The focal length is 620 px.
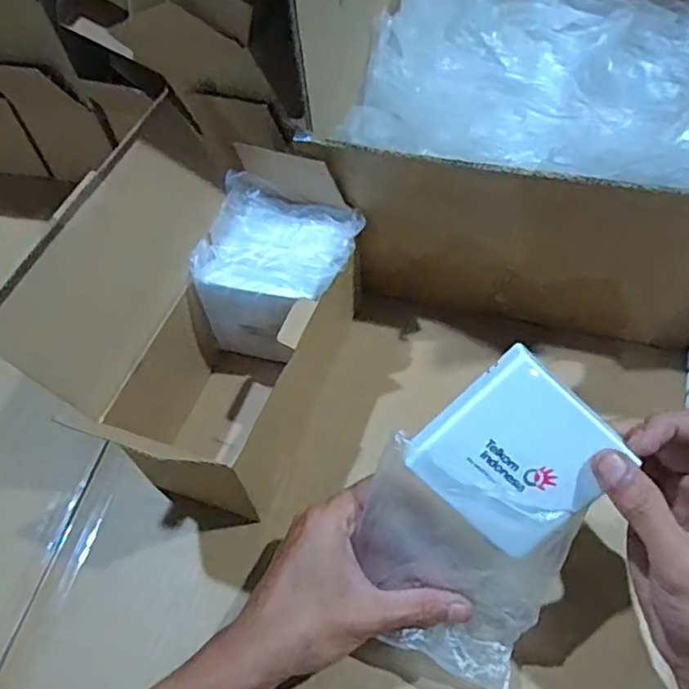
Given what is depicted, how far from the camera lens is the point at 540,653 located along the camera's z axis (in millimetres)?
367

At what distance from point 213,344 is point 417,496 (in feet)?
0.694

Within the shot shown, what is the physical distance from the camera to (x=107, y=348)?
1.243 ft

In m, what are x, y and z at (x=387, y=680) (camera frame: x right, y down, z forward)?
(0.026, 0.202, 0.365)

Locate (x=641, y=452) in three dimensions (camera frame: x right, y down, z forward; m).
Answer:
(0.150, 0.055, 0.313)

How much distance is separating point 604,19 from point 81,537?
0.573 metres

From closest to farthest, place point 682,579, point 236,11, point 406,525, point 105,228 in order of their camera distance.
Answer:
point 682,579 → point 406,525 → point 105,228 → point 236,11

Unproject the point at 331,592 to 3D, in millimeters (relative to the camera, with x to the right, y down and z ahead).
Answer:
(-7, 134, 331)

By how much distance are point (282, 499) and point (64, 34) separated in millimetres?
405

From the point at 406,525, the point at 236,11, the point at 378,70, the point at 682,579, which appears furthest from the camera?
the point at 378,70

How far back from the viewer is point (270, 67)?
439mm

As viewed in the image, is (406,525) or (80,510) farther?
(80,510)

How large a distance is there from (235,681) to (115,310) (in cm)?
22.6

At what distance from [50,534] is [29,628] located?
0.201ft

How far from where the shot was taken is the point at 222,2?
16.56 inches

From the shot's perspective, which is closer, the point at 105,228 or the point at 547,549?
the point at 547,549

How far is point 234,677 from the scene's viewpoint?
0.310m

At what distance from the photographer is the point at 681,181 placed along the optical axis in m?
0.370

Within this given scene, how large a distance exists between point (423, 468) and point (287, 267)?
0.172m

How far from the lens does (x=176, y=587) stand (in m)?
0.405

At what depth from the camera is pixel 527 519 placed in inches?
12.68

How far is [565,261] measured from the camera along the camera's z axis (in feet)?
1.485

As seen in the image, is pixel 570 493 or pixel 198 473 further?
pixel 198 473
